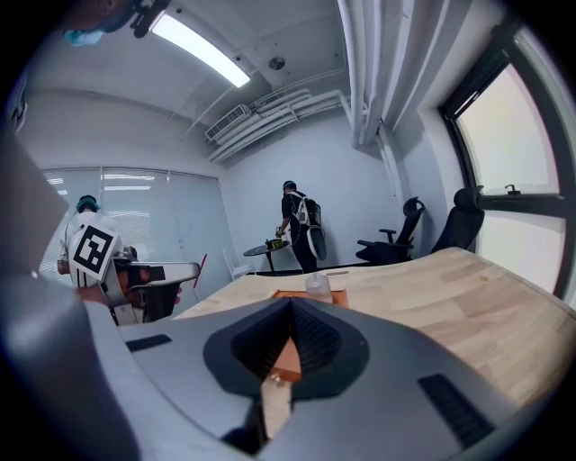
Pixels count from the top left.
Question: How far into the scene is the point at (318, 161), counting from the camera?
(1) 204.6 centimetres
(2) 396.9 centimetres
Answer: (1) 204.6 centimetres

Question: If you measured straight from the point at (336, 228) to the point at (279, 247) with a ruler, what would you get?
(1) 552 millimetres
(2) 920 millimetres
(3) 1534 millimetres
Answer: (2) 920 millimetres

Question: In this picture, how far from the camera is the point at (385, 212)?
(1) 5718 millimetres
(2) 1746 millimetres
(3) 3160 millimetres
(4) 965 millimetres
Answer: (2) 1746 millimetres

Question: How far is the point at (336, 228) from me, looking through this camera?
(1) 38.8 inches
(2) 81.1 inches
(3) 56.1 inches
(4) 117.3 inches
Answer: (2) 81.1 inches

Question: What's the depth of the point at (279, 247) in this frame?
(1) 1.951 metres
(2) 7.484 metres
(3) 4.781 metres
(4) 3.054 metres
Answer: (1) 1.951 metres

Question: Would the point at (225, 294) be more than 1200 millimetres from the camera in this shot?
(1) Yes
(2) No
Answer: (2) No

